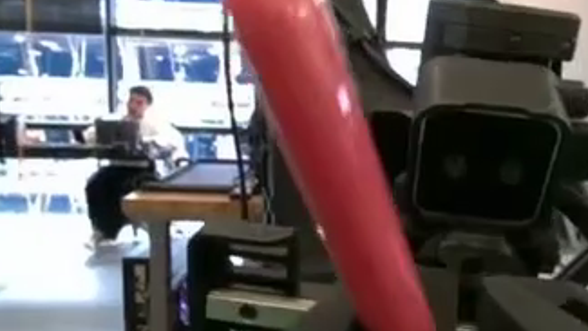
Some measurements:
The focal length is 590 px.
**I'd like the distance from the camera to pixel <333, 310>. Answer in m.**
0.09 m

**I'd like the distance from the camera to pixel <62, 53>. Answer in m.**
4.44 m

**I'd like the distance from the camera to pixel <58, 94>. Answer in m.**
4.43 m

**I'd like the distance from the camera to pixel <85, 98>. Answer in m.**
4.44 m

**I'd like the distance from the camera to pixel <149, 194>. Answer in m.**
1.98 m

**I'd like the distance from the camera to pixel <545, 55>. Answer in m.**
0.22 m

